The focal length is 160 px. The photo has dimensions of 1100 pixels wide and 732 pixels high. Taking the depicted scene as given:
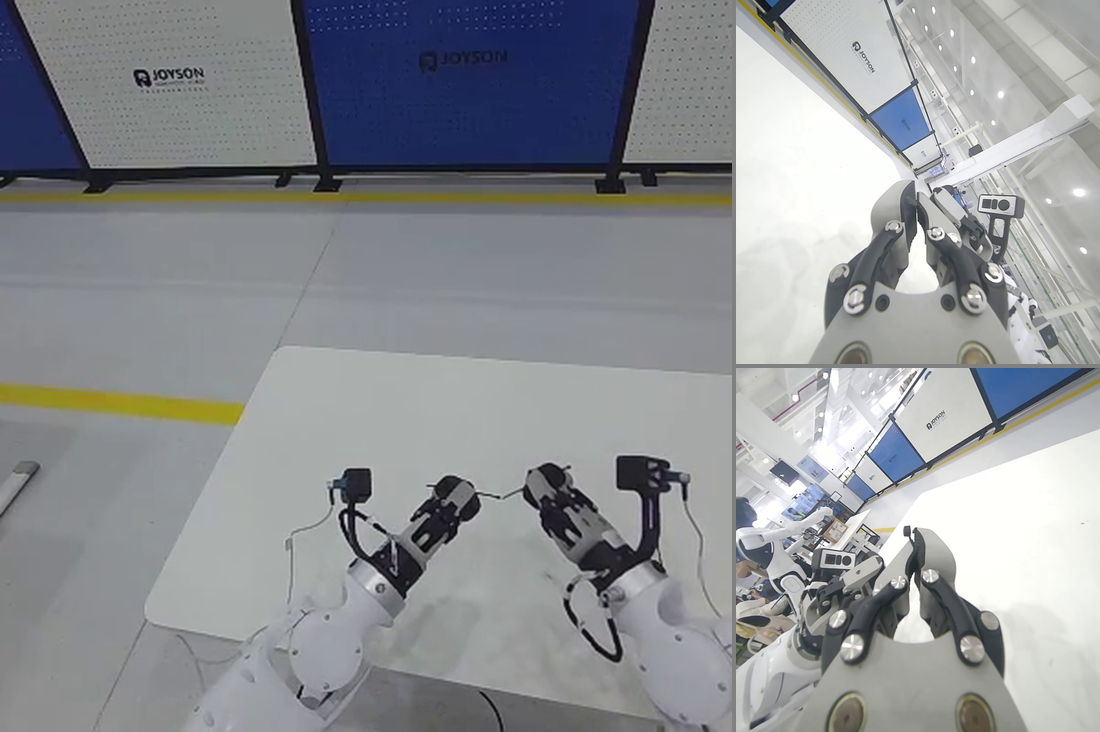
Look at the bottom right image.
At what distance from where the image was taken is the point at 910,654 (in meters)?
0.059

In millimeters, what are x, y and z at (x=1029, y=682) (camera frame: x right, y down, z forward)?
(117, 137, 165)

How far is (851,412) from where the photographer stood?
4156 millimetres

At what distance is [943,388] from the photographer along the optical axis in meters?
1.847

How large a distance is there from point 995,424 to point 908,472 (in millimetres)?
1876

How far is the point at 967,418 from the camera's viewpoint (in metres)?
2.015

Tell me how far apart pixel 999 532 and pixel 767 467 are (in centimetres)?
508.8

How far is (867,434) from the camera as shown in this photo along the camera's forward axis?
449.9cm

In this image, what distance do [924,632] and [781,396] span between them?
17.036 ft

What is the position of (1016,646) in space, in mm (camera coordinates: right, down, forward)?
(119, 115, 188)

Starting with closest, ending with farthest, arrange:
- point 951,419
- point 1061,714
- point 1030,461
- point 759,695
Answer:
point 1061,714
point 759,695
point 1030,461
point 951,419

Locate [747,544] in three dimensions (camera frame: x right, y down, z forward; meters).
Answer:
(-1.002, -0.042, 0.954)

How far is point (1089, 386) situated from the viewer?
1.246m

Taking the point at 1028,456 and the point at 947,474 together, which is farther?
the point at 947,474

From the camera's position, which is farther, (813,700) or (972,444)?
(972,444)

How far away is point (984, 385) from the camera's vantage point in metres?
1.666

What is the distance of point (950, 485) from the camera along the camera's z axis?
0.535 meters

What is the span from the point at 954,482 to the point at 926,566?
1.702 feet

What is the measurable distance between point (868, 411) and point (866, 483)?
1.972m

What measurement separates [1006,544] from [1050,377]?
2447mm

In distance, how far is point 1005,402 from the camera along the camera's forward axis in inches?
67.19

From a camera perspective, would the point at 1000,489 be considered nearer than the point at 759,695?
No

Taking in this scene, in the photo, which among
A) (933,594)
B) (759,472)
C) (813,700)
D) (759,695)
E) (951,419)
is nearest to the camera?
(813,700)
